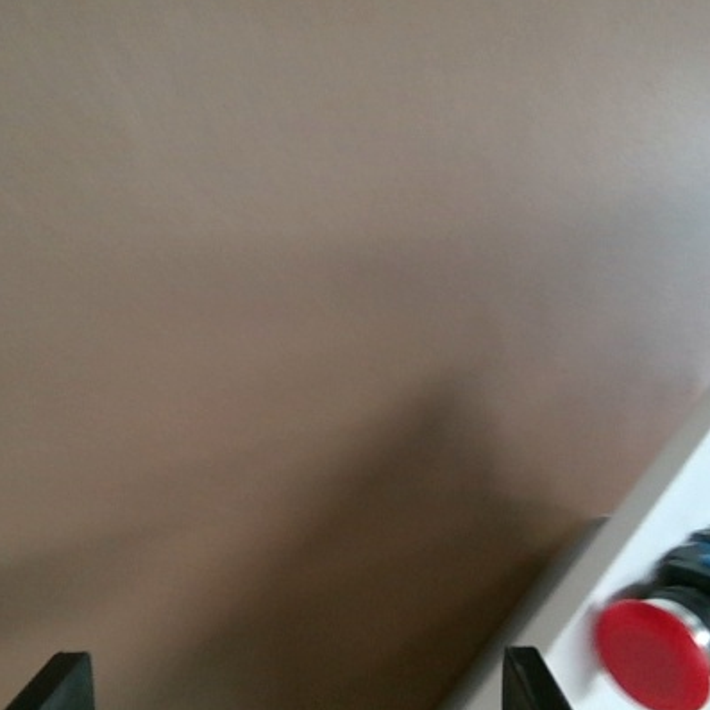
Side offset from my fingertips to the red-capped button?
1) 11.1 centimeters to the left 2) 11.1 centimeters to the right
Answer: 2) 11.1 centimeters to the right
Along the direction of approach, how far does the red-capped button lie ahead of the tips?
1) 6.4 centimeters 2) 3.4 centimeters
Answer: 1) 6.4 centimeters
